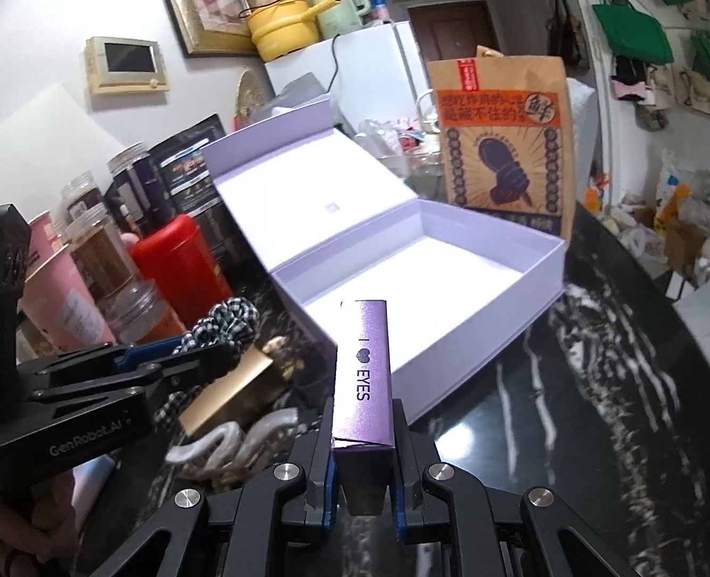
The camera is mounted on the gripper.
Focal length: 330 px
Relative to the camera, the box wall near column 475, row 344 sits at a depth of 22.9 cm.
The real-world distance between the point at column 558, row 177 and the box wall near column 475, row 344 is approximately 21.9 cm.
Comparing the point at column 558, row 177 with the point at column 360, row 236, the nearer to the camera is the point at column 558, row 177.
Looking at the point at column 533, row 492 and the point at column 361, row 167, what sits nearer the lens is the point at column 533, row 492.
